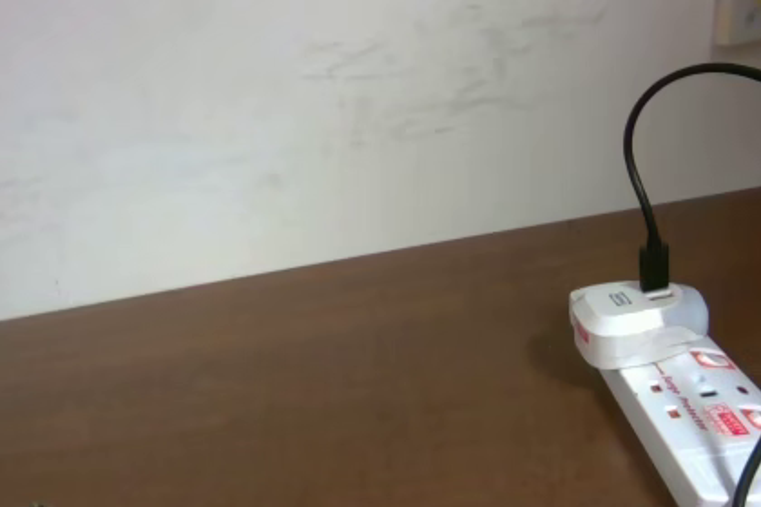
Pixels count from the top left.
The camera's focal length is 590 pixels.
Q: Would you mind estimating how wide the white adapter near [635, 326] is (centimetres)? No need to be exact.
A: 5
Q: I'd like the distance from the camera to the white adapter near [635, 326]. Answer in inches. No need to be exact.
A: 13
